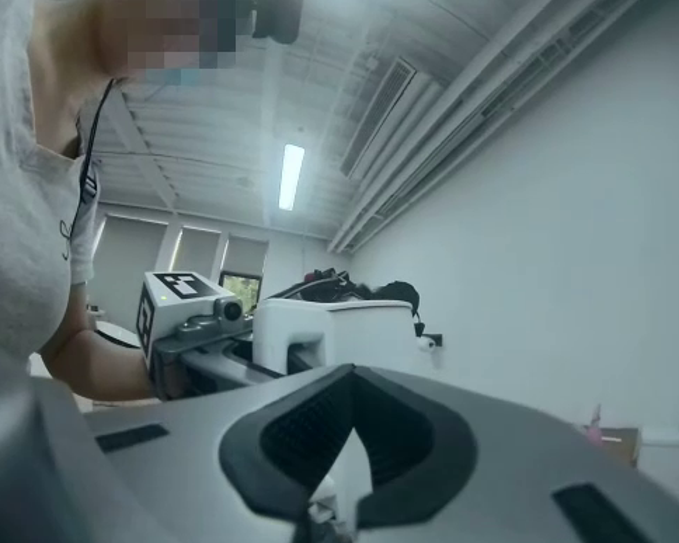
Give me the range from the camera to the point at (191,119). Around 1.73 m.
I want to know how far the point at (351,194) is from the camera. Around 2.75 m.
Please determine how far apart the point at (425,141) and the point at (491,330) are. Around 1.59 m.
In this picture, how far from the camera is the point at (263,180)? Around 2.59 m.
How far would I have to move to get from the point at (263,180) to the point at (351,194) in a straight line? Around 1.18 m.
Which one is deeper in the image, the point at (333,233) or the point at (491,330)? The point at (333,233).
Q: distance between the point at (333,233) and the point at (191,119)? Around 2.63 m.
